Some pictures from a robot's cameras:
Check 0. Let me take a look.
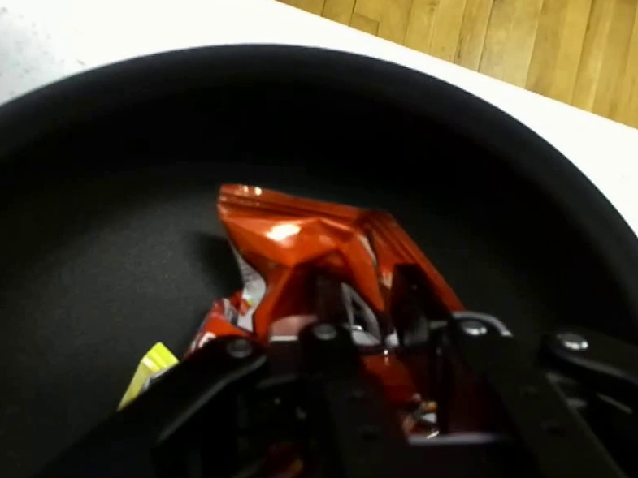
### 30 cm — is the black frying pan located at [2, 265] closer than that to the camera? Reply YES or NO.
YES

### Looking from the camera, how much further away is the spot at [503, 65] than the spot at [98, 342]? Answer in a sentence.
Depth difference is 110.5 cm.

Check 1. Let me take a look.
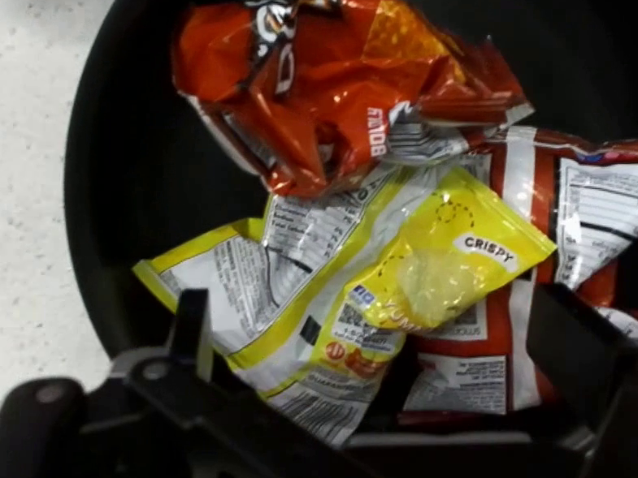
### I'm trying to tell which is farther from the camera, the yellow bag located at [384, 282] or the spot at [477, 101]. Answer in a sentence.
The farther one is the yellow bag located at [384, 282].

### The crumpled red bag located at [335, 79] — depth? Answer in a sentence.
It's roughly 21.2 cm from the lens.

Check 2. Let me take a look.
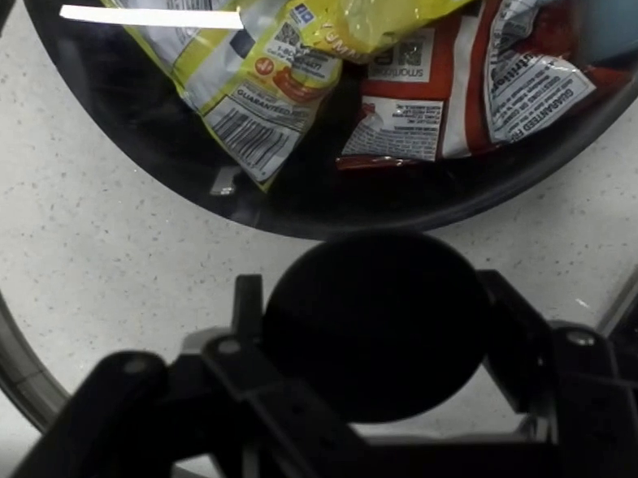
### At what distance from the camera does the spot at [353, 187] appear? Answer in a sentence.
The spot at [353, 187] sits about 30.4 cm away.

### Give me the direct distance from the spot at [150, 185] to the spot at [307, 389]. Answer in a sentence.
I get 25.9 cm.

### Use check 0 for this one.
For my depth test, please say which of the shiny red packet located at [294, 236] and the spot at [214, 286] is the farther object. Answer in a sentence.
The spot at [214, 286] is further away.

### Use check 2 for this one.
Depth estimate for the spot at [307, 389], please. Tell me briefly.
Roughly 9.9 cm from the viewpoint.

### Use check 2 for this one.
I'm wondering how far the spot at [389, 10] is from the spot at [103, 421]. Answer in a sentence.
I get 20.6 cm.

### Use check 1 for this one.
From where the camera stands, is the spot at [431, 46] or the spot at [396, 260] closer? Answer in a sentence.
I'd say the spot at [431, 46].

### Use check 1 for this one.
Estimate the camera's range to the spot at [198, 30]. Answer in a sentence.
The camera is 20.9 cm from the spot at [198, 30].

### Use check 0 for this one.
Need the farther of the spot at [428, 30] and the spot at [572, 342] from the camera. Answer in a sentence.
The spot at [428, 30] lies farther out.

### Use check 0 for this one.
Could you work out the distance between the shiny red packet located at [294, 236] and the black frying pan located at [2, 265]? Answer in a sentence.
The distance is about 8.8 cm.

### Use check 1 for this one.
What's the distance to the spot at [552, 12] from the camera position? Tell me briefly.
Around 28.2 cm.

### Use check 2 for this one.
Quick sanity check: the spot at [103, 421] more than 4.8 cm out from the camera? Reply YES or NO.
YES

